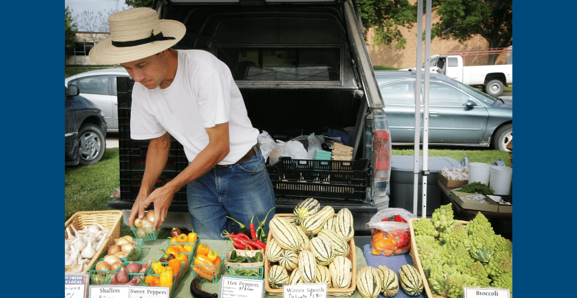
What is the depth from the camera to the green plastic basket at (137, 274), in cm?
182.3
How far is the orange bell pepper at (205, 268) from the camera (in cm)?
183.9
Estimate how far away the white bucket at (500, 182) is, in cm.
366.4
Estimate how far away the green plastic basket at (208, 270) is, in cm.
185.1
